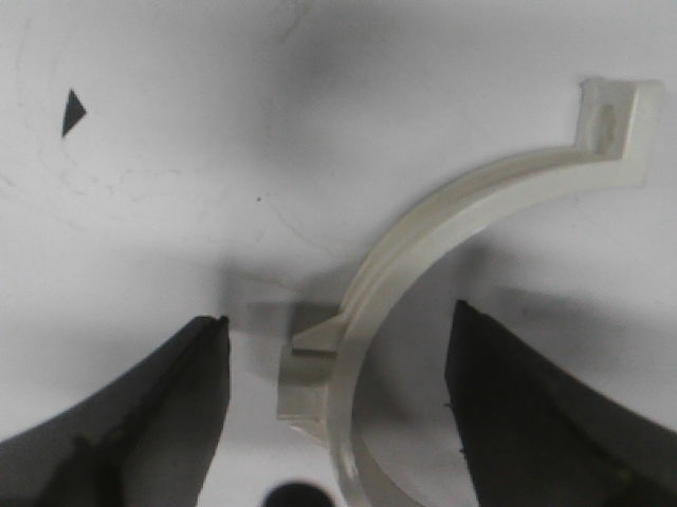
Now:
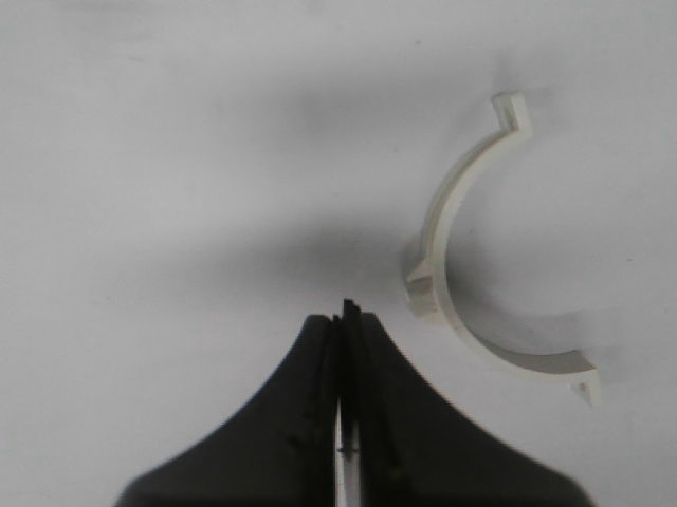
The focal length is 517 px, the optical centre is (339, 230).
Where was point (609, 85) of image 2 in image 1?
out of view
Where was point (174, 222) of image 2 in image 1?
out of view
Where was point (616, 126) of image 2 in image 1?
out of view
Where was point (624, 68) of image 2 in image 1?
out of view
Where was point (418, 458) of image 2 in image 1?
on the gripper
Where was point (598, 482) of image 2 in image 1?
out of view
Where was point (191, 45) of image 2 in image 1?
out of view
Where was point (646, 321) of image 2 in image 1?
out of view
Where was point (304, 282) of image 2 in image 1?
out of view
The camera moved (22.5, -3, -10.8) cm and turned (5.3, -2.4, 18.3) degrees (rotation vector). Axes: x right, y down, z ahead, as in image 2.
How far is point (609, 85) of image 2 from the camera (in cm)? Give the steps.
Match in image 1: out of view, so can't triangulate
Depth by eye ≈ 23.8 cm
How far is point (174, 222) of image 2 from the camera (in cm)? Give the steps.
Match in image 1: out of view, so can't triangulate
Depth by eye ≈ 23.9 cm
